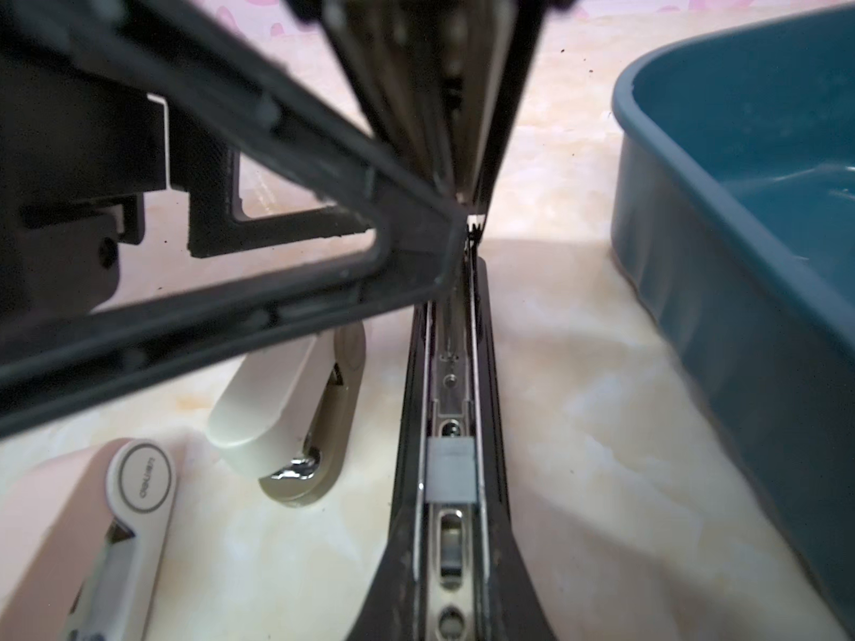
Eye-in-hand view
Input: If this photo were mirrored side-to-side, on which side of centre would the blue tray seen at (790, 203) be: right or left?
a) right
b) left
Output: b
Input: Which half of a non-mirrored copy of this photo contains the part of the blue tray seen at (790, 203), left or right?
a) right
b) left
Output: a
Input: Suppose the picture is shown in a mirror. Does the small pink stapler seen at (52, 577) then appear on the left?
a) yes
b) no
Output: b
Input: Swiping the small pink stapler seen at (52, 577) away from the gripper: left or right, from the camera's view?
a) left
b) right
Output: a
